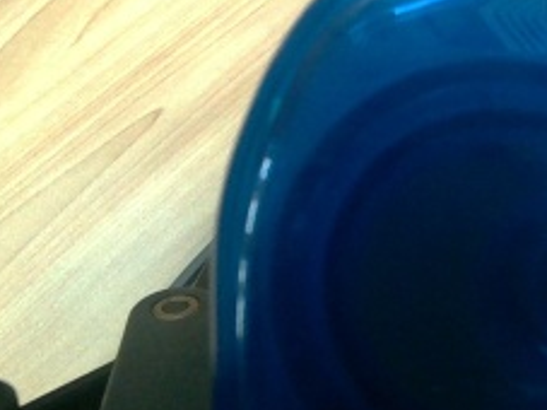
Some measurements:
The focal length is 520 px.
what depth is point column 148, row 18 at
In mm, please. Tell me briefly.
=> Relative to the camera, point column 148, row 18 sits at a depth of 224 millimetres.
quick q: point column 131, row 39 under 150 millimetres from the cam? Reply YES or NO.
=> NO
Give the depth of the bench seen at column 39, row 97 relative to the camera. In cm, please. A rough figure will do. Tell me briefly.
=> The z-distance from the camera to the bench seen at column 39, row 97 is 22 centimetres.
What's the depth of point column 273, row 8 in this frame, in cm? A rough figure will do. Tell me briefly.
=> Looking through the camera, point column 273, row 8 is about 22 centimetres away.
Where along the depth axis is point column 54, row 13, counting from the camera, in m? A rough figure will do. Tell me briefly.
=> The range from the camera to point column 54, row 13 is 0.23 metres.
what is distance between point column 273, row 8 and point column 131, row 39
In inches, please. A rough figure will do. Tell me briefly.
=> The distance of point column 273, row 8 from point column 131, row 39 is about 2 inches.
